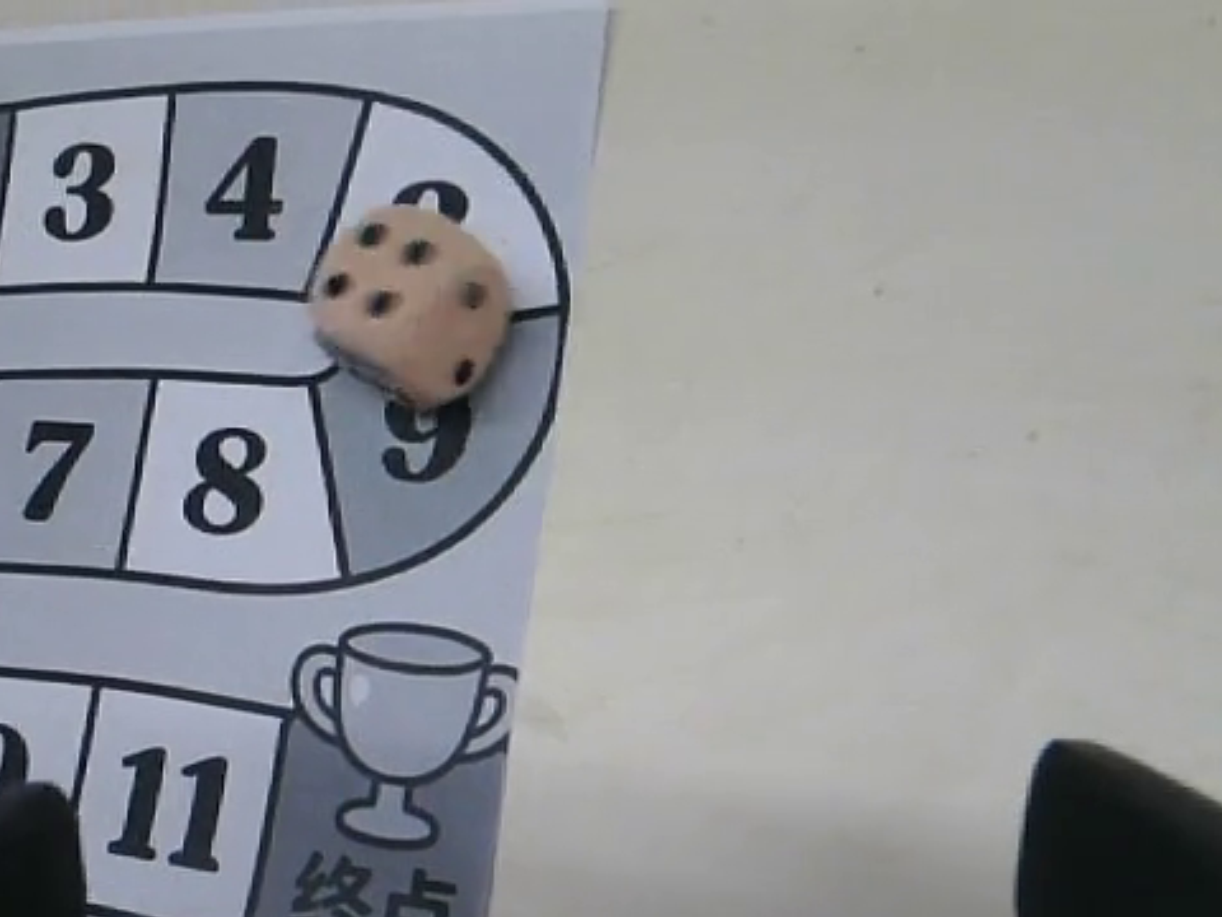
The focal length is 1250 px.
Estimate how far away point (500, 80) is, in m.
0.266
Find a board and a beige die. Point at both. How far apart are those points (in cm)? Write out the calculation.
Board: pixel (52, 510), depth: about 28.3 cm
Beige die: pixel (408, 299), depth: about 23.6 cm
Gap in the image plane: about 9.2 cm
Depth gap = 28.3 - 23.6 = 4.7 cm
Total distance = sqrt(gap in the image plane^2 + depth gap^2) = sqrt(9.2^2 + 4.7^2) = 10.3 cm
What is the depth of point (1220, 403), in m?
0.212
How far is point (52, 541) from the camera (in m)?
0.282
